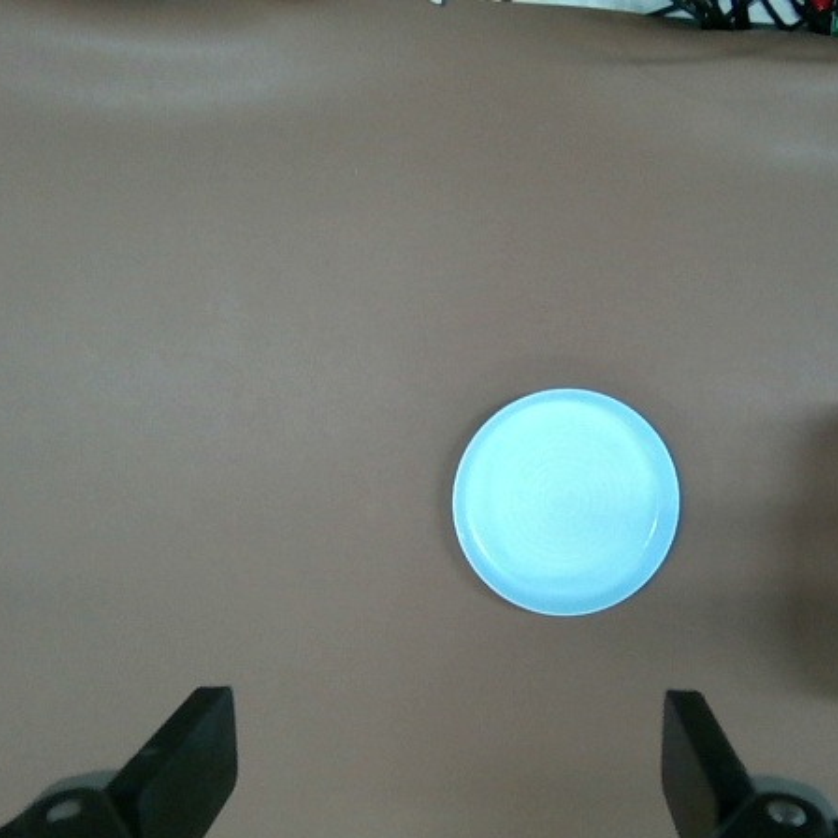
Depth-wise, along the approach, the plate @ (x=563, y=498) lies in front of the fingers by 44 centimeters.
